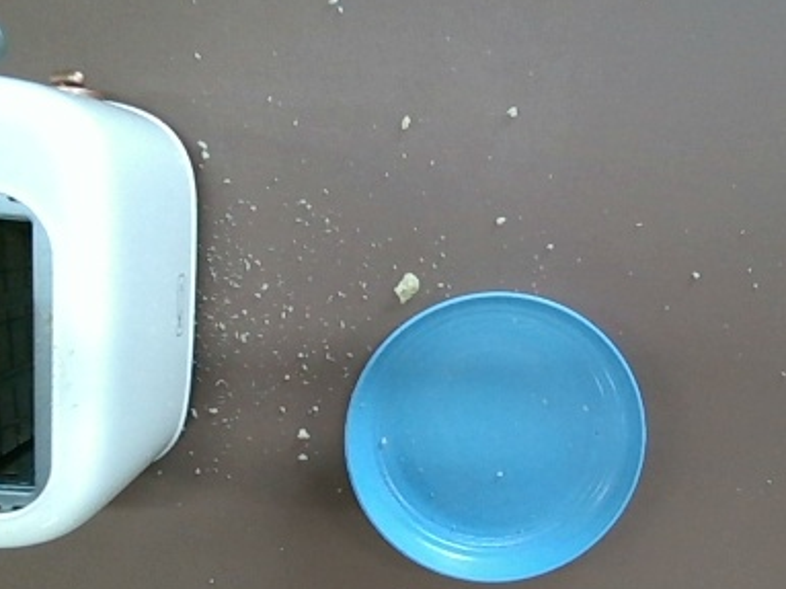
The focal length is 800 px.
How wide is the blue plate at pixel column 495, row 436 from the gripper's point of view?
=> Something like 19.8 cm.
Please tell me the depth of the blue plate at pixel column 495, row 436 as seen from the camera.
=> Estimated at 54.1 cm.
